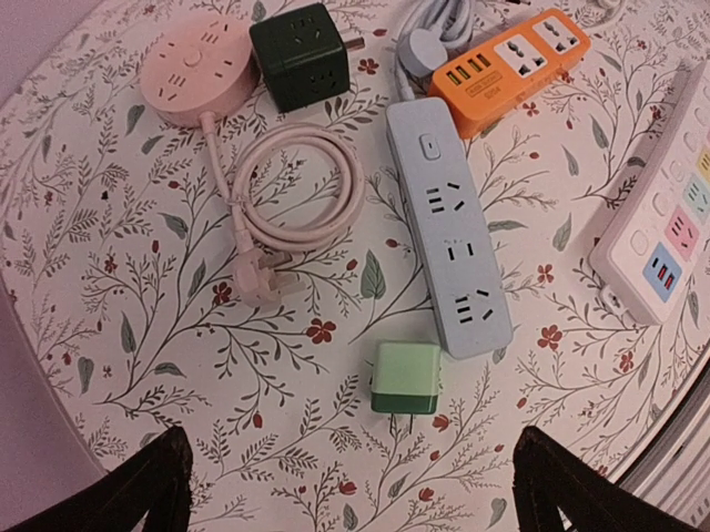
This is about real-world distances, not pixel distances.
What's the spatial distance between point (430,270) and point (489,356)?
7.8 cm
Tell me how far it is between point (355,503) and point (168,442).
20.4 cm
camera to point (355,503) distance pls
23.3 cm
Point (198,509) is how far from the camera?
23.7 cm
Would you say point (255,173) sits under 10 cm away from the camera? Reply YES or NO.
NO
